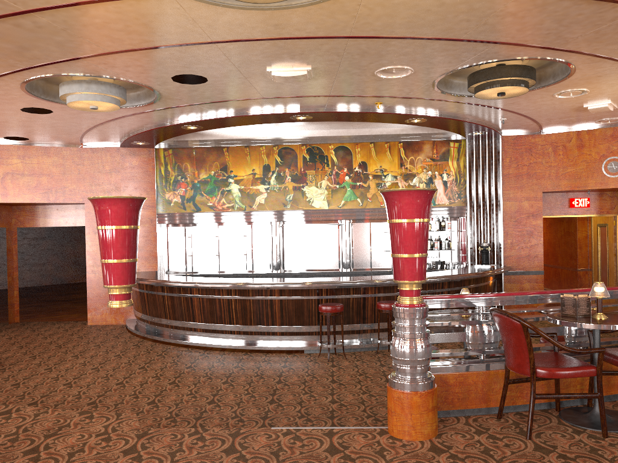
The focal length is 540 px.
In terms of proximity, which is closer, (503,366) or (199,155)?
(503,366)

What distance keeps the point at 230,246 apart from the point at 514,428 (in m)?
8.14

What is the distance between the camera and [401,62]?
5899 millimetres

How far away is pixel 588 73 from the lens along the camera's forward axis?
255 inches

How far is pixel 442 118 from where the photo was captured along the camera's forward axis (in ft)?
28.1

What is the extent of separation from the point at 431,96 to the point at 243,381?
4.56 metres

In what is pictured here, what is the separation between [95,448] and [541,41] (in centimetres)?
529

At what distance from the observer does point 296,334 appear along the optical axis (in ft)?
26.1

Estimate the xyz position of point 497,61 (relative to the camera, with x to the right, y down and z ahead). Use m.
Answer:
(2.07, -1.96, 5.88)

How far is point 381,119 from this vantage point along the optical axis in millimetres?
8557

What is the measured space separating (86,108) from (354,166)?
5393 millimetres

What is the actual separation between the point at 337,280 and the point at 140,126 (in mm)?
4254

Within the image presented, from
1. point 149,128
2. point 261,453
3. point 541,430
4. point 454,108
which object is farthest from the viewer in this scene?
point 149,128

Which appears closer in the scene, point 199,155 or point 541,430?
point 541,430

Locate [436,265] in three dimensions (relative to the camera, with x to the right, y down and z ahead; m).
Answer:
(2.51, 0.53, 10.55)

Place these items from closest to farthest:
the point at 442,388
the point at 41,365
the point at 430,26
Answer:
the point at 442,388
the point at 430,26
the point at 41,365

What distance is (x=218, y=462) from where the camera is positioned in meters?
3.18

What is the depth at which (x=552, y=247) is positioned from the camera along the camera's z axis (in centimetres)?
1421

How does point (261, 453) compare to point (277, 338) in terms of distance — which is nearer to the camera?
point (261, 453)

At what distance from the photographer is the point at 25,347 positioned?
28.3 feet

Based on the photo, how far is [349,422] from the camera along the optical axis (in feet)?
16.1

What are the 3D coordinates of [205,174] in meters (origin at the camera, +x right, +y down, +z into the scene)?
(-2.11, -1.31, 10.89)

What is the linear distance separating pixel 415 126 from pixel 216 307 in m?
5.37
